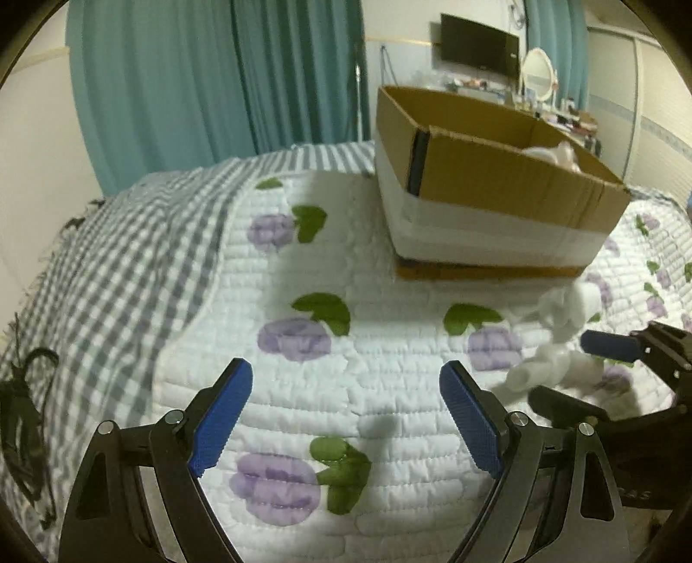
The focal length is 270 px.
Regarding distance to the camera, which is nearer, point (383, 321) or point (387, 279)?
point (383, 321)

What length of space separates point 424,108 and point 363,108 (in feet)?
6.136

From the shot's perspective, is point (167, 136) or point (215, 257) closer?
point (215, 257)

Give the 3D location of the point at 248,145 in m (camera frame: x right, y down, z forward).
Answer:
(-0.695, -1.071, 1.663)

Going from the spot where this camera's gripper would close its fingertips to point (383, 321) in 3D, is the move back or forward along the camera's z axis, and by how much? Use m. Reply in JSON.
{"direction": "forward", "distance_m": 0.052}

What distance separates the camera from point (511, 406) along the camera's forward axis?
0.132 meters

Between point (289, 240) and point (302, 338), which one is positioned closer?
point (302, 338)

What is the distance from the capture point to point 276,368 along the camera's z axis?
0.510ft

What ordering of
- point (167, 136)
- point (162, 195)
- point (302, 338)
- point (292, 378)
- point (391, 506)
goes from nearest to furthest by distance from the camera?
1. point (391, 506)
2. point (292, 378)
3. point (302, 338)
4. point (162, 195)
5. point (167, 136)

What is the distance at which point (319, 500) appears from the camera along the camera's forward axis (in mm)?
103

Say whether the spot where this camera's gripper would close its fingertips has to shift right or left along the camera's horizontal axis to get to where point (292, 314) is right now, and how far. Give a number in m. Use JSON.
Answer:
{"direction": "left", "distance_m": 0.036}

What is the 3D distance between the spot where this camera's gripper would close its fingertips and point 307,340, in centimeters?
4.7

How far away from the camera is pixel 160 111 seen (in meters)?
0.670

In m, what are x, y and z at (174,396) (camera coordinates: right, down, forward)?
(-0.100, 0.062, 0.128)

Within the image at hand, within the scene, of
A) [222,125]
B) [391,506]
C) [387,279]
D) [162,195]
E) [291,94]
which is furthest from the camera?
[291,94]

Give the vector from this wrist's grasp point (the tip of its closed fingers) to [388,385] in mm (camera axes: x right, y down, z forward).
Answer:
(27, 20, 19)

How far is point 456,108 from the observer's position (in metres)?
0.234

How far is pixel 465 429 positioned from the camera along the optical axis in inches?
3.25

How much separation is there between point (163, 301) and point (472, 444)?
22.1 centimetres

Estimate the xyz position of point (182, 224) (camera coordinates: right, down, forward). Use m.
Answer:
(-0.161, -0.067, 0.228)

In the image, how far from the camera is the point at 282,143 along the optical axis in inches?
72.84

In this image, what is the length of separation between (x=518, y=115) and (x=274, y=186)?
31.5 centimetres

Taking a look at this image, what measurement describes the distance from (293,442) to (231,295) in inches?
4.94

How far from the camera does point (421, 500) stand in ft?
0.333

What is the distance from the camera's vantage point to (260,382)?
0.147m

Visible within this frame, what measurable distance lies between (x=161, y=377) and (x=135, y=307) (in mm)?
86

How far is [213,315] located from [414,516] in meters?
0.187
